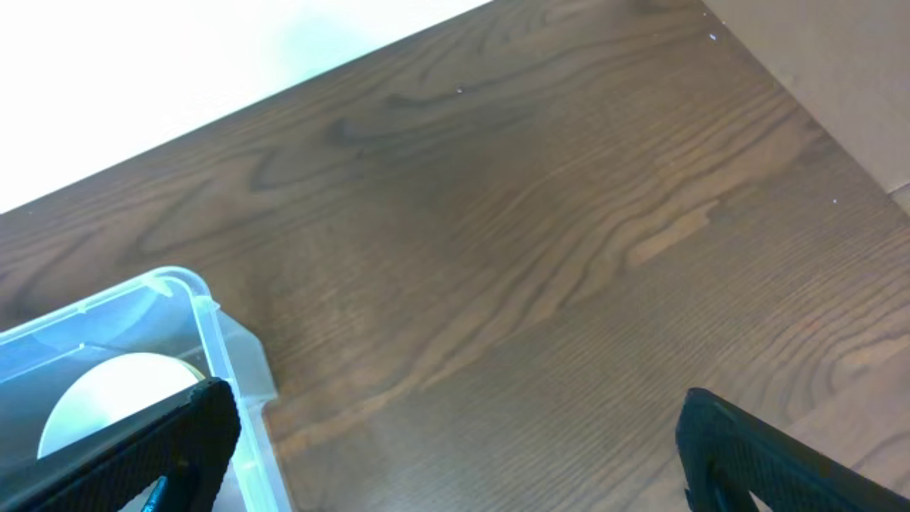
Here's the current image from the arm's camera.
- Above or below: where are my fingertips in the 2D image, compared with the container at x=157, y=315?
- Below.
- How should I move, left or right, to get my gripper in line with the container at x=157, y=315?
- Left.
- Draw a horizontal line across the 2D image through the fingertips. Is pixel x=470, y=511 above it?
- No.
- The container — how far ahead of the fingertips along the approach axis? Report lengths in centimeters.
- Approx. 20.5 cm.
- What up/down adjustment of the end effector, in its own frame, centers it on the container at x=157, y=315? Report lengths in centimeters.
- 10.3 cm down.
